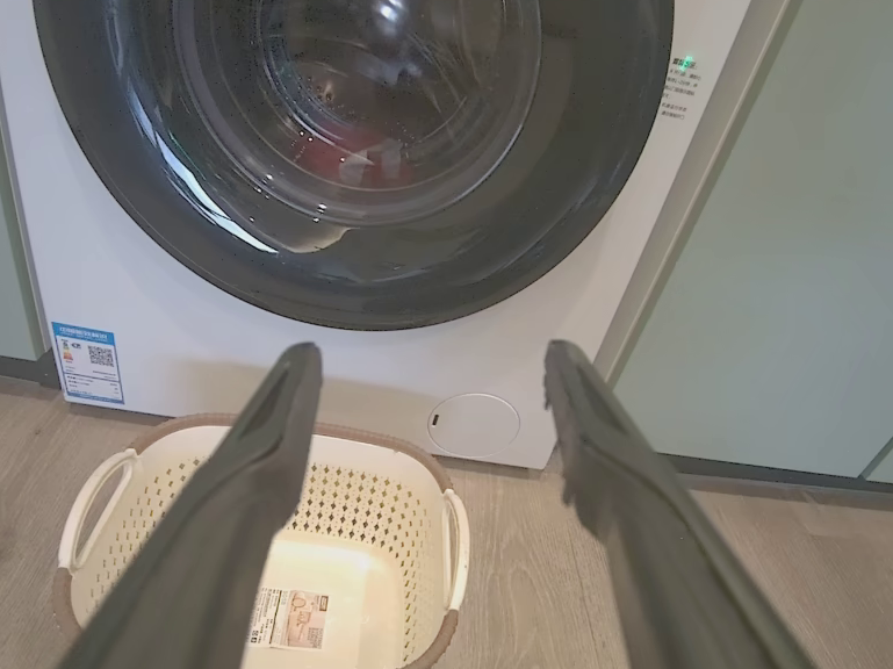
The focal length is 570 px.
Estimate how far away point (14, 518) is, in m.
0.58
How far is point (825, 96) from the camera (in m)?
0.49
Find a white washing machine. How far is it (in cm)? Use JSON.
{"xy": [357, 88], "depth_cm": 50.6}
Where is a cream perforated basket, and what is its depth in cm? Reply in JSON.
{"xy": [373, 538], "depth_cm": 61.0}
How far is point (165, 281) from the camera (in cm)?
58.7
